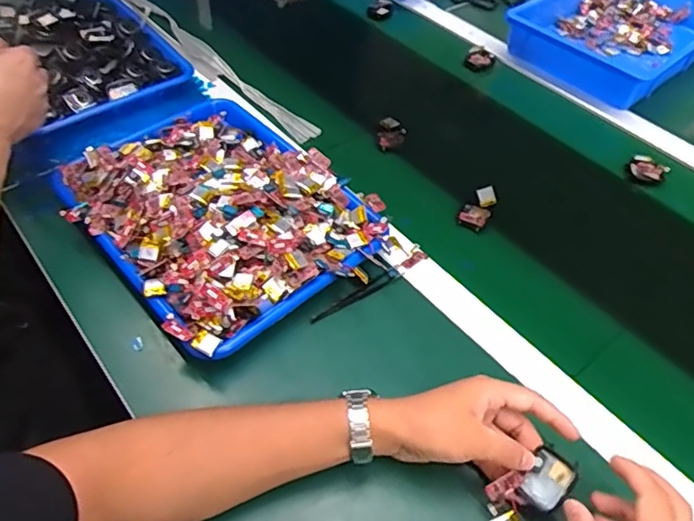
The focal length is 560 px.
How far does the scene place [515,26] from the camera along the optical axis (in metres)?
0.845

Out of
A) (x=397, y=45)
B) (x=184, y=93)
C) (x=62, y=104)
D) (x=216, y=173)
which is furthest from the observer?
(x=397, y=45)

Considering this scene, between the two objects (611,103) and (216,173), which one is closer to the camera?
(216,173)

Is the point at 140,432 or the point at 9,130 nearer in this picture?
the point at 140,432

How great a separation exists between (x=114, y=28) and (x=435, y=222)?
0.563 meters

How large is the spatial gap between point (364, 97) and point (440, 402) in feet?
4.098

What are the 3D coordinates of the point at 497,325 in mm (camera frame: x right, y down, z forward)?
(152, 66, 562)

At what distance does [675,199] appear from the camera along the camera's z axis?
0.698 m

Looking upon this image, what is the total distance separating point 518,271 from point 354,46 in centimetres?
102.8

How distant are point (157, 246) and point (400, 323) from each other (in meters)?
0.256

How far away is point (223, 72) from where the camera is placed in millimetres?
805

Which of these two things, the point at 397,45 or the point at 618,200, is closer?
the point at 618,200

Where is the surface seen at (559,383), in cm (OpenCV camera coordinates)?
(20.3, 11.7, 53.0)

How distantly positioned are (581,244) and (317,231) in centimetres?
41.1

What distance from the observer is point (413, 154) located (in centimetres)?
136.9

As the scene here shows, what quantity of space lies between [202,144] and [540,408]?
0.464 meters

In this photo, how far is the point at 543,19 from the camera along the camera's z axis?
934mm

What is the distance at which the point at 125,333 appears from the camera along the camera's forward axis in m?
0.539

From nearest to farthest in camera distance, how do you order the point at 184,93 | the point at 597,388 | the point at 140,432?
the point at 140,432 < the point at 597,388 < the point at 184,93

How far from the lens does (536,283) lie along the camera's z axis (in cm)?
59.5

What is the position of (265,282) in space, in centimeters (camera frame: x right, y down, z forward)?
(-7.7, 2.1, 52.8)

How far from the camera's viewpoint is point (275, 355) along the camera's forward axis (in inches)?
21.43

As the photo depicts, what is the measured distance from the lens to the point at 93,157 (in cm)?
62.0
